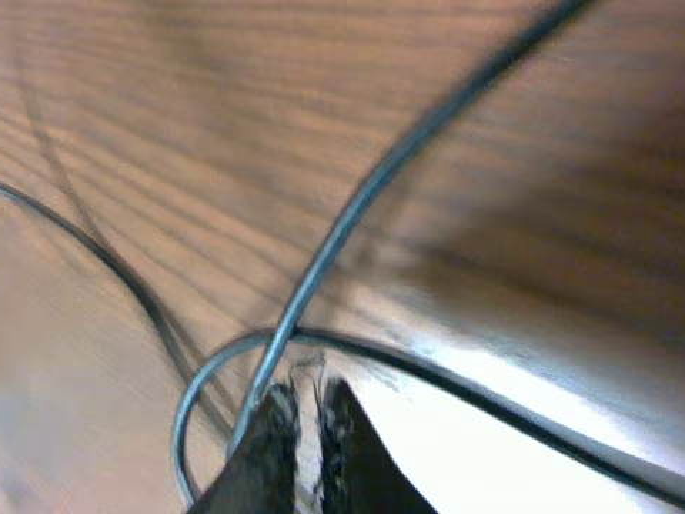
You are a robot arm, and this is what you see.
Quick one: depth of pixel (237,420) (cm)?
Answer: Around 16.6 cm
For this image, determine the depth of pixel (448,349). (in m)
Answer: Around 0.119 m
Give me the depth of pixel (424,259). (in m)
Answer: Around 0.118 m
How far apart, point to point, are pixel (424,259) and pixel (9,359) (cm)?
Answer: Around 30.6 cm
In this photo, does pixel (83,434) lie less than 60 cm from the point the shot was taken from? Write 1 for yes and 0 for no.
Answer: 1
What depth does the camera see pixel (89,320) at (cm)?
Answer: Around 21.9 cm
